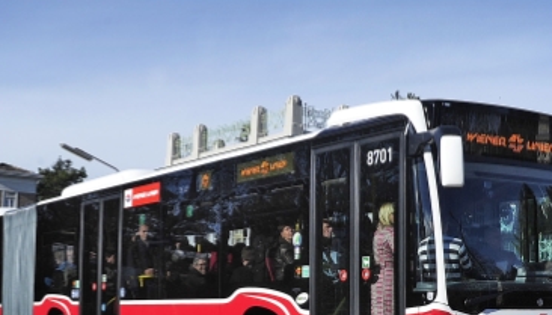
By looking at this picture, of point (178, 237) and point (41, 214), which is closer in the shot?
point (178, 237)

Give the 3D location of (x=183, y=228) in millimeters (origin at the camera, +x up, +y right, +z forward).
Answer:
(-987, -1291, 13939)

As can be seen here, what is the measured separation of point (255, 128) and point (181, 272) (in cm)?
2243

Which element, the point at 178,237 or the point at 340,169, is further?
the point at 178,237

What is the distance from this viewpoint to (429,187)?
32.2 feet

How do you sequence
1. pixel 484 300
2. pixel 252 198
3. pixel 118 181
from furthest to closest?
pixel 118 181 > pixel 252 198 > pixel 484 300

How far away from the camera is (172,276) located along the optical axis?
14070 millimetres

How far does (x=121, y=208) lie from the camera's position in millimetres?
15812

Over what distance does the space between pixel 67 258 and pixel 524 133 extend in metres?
9.46

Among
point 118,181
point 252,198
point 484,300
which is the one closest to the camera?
point 484,300

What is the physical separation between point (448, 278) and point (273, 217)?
2.91 m

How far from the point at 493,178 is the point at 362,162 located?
4.59ft

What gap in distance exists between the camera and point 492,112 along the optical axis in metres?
10.5

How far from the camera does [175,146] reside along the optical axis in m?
41.1

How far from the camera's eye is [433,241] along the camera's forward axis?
9686mm

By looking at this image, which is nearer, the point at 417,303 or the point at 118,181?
the point at 417,303

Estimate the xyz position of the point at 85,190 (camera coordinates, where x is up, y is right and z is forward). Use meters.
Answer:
(-0.57, -3.26, 17.18)

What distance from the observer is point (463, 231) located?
976cm

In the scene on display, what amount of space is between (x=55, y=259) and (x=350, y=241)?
877 cm

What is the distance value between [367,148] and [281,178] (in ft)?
5.13

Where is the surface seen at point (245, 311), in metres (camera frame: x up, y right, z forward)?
(-1.88, -0.38, 12.23)

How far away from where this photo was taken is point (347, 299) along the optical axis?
10.6 metres

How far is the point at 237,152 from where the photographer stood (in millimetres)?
12839
